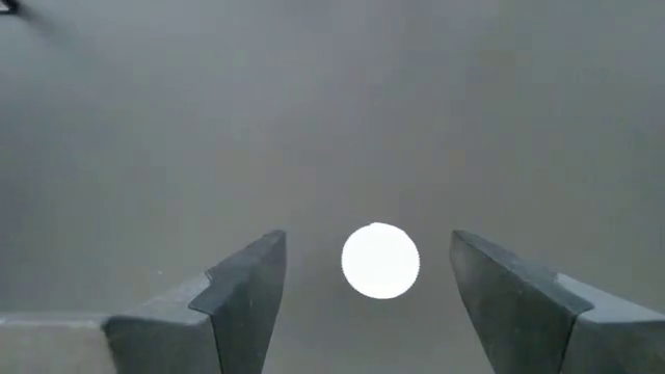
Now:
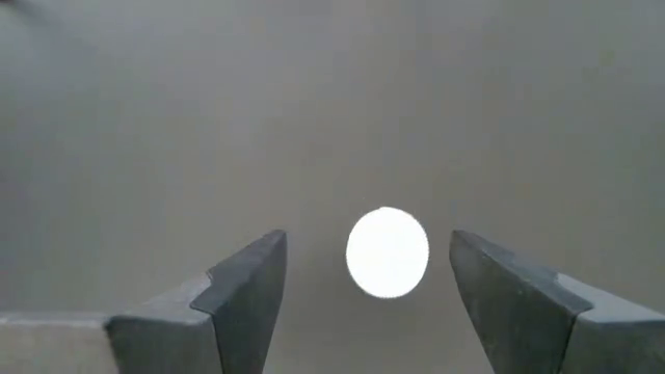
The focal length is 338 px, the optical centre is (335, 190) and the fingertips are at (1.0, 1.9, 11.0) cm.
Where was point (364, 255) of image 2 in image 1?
[359, 257]
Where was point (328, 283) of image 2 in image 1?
[326, 283]
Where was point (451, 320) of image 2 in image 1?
[444, 320]
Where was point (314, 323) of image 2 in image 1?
[313, 322]
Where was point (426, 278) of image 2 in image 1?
[422, 279]
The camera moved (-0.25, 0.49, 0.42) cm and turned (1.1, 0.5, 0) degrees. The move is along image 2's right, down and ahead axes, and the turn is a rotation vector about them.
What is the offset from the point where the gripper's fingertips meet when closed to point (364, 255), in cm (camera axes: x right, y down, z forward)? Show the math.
In image 1: (359, 257)
Lens distortion: small
Corrected for the turn = (359, 257) rotated by (-1.1, -0.5, 0) degrees = (356, 264)
Disparity in y = 264 - 255 = 9 px, too small to triangulate
Depth by eye ≈ 11.0 cm
Right of the camera = (x - centre x) · depth / focal length = (364 - 335) · 11.0 / 338 = 0.9 cm
Down from the camera = (y - centre y) · depth / focal length = (255 - 190) · 11.0 / 338 = 2.1 cm
From the fingertips = (right, down, depth) - fingertips = (0.9, 2.1, 11.0) - (1.0, 1.9, 11.0) = (-0.1, 0.2, 0.0) cm
Between the fingers? yes
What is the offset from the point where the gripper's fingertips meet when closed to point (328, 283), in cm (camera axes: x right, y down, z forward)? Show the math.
In image 1: (326, 283)
Lens distortion: small
Corrected for the turn = (326, 283) rotated by (-1.1, -0.5, 0) degrees = (323, 290)
Disparity in y = 290 - 283 = 7 px, too small to triangulate
Depth by eye ≈ 16.9 cm
Right of the camera = (x - centre x) · depth / focal length = (328 - 335) · 16.9 / 338 = -0.3 cm
Down from the camera = (y - centre y) · depth / focal length = (283 - 190) · 16.9 / 338 = 4.6 cm
From the fingertips = (right, down, depth) - fingertips = (-0.3, 4.6, 16.9) - (1.0, 1.9, 11.0) = (-1.3, 2.7, 5.9) cm
Between the fingers? no
